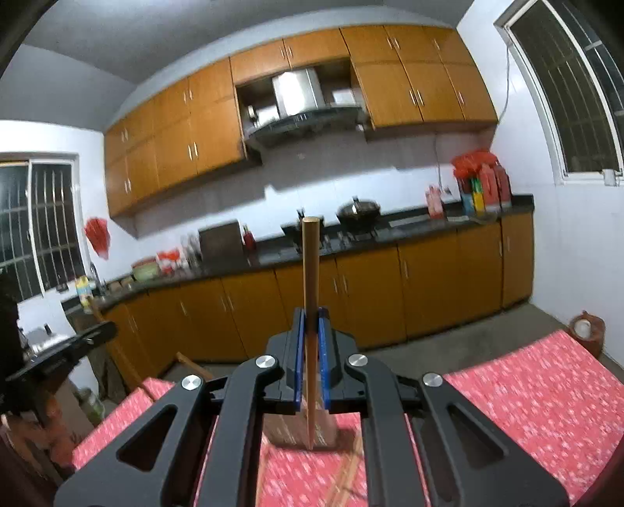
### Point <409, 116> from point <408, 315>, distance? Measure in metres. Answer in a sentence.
The distance from point <409, 116> to point <408, 315> is 1.326m.

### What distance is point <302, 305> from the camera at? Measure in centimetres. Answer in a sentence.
From the lens, point <302, 305> is about 145.0cm away.

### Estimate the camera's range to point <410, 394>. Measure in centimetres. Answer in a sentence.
Measured from the camera, point <410, 394> is 6.1cm away.

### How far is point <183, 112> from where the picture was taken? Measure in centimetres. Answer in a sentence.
In camera coordinates, point <183, 112> has a depth of 147.9cm.

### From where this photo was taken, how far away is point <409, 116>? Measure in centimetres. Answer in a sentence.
The camera sees point <409, 116> at a depth of 134.5cm.

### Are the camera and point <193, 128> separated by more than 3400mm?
no

